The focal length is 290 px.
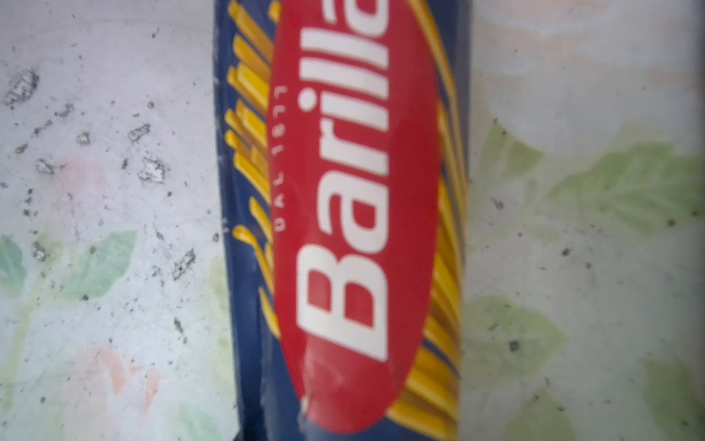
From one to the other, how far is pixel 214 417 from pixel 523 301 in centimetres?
11.3

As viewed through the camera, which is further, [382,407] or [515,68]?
[515,68]

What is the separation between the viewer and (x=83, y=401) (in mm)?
100

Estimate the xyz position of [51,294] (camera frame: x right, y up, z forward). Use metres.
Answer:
(-0.119, -0.027, 0.106)

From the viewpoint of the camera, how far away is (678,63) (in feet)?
0.34

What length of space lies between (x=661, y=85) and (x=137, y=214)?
0.19 meters

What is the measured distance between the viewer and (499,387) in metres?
0.09

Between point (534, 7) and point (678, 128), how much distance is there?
0.06 m

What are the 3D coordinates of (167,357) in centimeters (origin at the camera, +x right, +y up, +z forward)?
(-6.9, -4.7, 10.0)

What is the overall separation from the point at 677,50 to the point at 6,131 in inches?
9.84

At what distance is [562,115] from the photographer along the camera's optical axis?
10.4 centimetres

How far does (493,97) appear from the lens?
10.7 centimetres

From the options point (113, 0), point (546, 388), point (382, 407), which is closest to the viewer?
point (382, 407)

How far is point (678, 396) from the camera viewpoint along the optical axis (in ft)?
0.30

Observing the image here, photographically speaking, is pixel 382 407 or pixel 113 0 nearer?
pixel 382 407

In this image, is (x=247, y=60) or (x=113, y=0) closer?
(x=247, y=60)

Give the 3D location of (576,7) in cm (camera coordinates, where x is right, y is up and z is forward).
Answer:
(7.6, 6.7, 10.9)

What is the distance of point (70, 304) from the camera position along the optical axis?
0.346 ft

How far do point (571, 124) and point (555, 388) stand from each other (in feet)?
0.27

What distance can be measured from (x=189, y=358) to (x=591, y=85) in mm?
166

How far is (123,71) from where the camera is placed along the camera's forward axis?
11.7 cm

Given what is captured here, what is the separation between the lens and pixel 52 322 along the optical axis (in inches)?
4.13

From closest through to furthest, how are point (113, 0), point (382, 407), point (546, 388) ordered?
point (382, 407) → point (546, 388) → point (113, 0)
